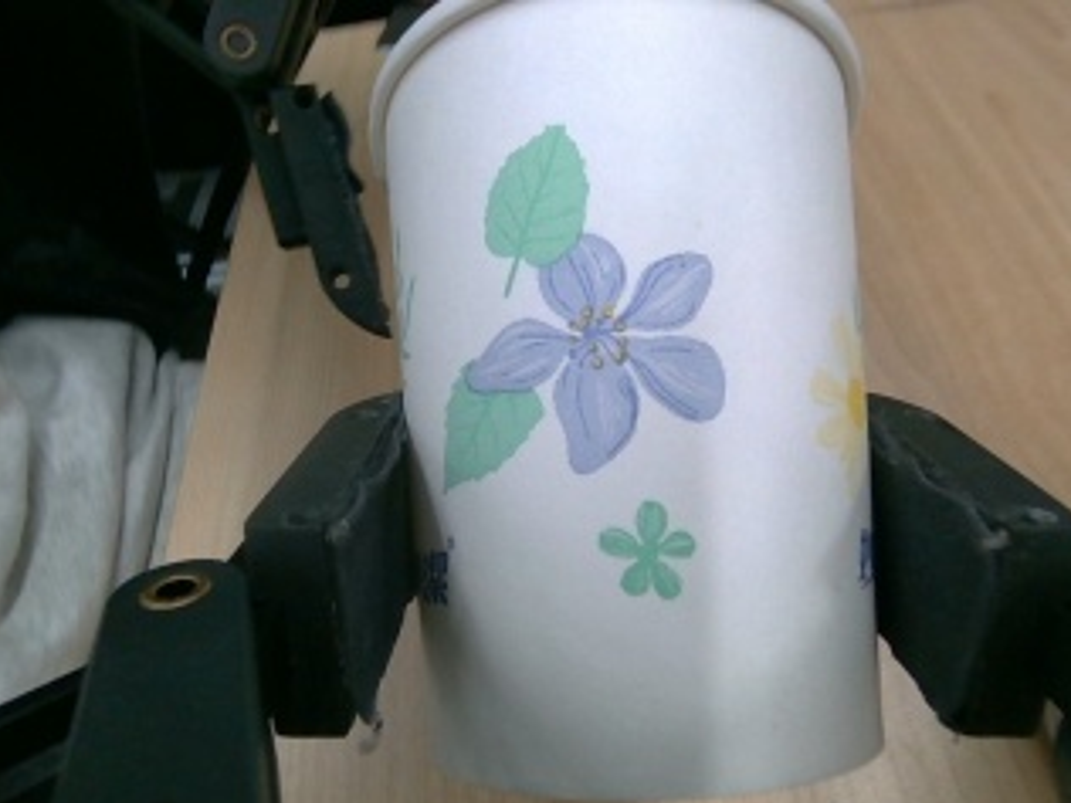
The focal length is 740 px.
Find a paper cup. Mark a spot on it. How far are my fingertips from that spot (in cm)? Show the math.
Where the fingertips would meet: pixel (626, 449), depth: about 11.2 cm
Paper cup: pixel (611, 133), depth: about 7.2 cm
Forward = object depth - fingertip depth = 7.2 - 11.2 = -4.0 cm
Right of the fingertips: about -0.5 cm
Down from the fingertips: about -3.3 cm
Straight-line distance = sqrt(forward^2 + right^2 + down^2) = sqrt((-4.0)^2 + (-0.5)^2 + (-3.3)^2) = 5.2 cm
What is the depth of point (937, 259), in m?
0.28
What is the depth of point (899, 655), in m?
0.08
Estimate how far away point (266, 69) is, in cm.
11.0
